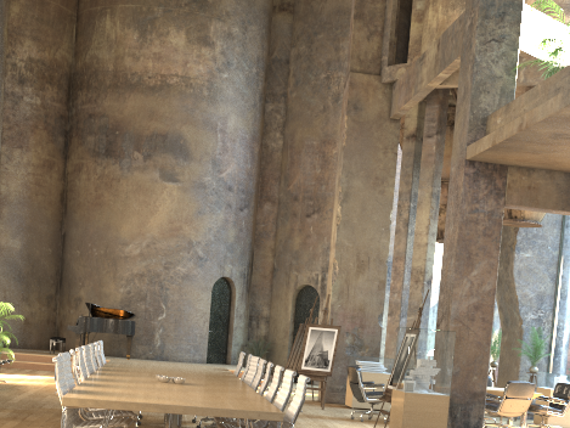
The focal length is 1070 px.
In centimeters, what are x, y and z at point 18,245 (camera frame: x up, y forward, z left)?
(-83, 2755, 661)

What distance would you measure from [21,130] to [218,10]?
18.8 ft

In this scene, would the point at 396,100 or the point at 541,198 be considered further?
the point at 396,100

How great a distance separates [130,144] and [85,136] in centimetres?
141

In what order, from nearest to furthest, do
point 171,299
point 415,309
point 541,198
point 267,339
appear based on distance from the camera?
point 541,198 < point 415,309 < point 171,299 < point 267,339

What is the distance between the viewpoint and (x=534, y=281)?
69.5 feet

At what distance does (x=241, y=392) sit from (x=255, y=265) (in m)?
19.6

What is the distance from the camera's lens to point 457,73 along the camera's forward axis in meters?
18.5

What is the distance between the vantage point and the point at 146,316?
27173 millimetres

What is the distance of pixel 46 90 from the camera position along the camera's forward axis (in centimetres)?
2838

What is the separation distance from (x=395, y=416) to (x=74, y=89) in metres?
17.8

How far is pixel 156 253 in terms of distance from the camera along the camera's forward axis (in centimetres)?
2736

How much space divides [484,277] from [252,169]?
15213mm

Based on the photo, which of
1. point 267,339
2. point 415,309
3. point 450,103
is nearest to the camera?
point 415,309

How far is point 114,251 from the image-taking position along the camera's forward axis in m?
27.5

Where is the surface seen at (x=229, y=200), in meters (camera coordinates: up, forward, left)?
(0.32, 28.31, 1.43)

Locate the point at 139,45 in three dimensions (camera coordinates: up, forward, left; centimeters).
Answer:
(402, 2794, 354)

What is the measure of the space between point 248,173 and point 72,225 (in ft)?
15.6

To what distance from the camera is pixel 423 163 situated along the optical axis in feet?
68.7

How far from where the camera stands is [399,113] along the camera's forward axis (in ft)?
69.4

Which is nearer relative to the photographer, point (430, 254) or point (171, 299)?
point (430, 254)

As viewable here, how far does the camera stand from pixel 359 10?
71.9 feet

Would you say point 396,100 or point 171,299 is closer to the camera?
point 396,100
